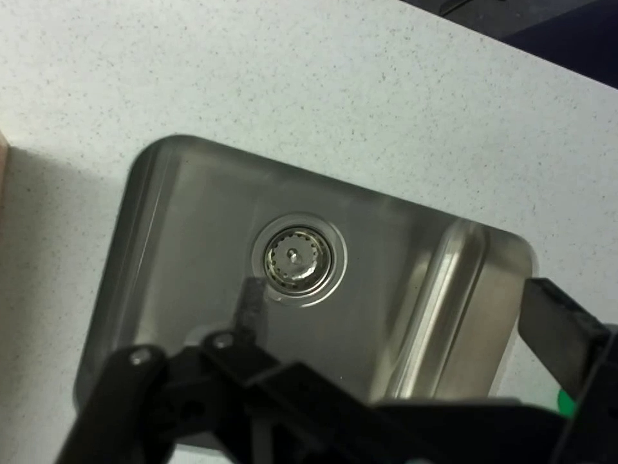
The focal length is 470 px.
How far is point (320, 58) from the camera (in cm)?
38.2
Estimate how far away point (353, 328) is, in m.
0.602
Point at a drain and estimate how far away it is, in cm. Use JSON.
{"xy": [297, 253], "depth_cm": 58.0}
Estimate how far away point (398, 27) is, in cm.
38.9
